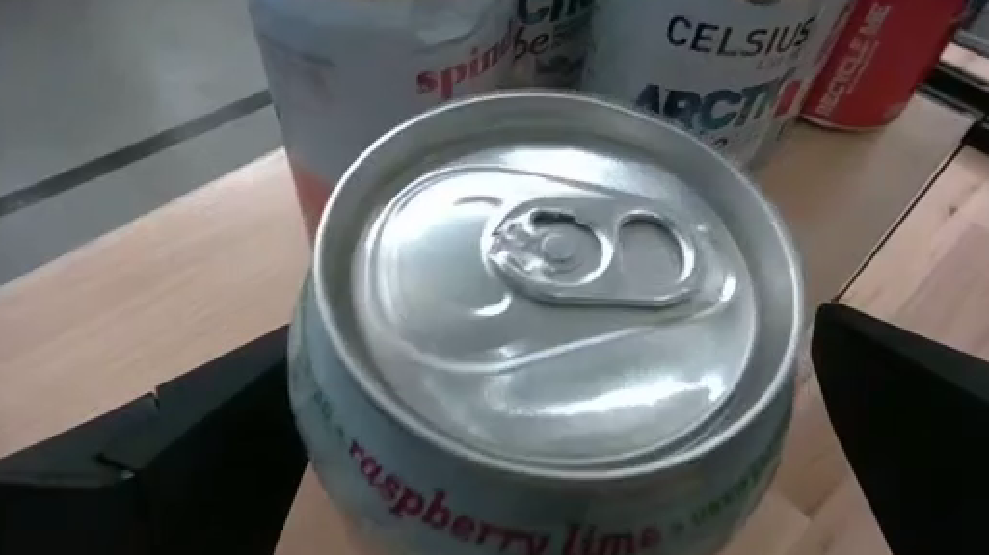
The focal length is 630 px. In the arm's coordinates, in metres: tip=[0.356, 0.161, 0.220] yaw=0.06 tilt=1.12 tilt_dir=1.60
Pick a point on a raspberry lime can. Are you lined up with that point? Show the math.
Raspberry lime can: at (546, 355)
Where the gripper would land if it went straight down: (560, 343)
Error right in the image ≈ -0.007 m
Error up in the image ≈ -0.023 m
Image right, in the arm's axes = (cos(yaw), sin(yaw)) = (cos(0.06), sin(0.06)) = (0.998, 0.060)
Image up, in the arm's axes = (-sin(yaw), cos(yaw)) = (-0.060, 0.998)
Move = error right × image right + error up × image up = -0.007 × (0.998, 0.060) + (-0.023) × (-0.060, 0.998) = (-0.006, -0.023) m
New position = tip + move = (0.356, 0.161) + (-0.006, -0.023) = (0.350, 0.138) m
Distance to move = √((-0.006)² + (-0.023)²) = 0.024 m
Lined up (within 0.02 m)? 0.024 ≥ 0.02, so no
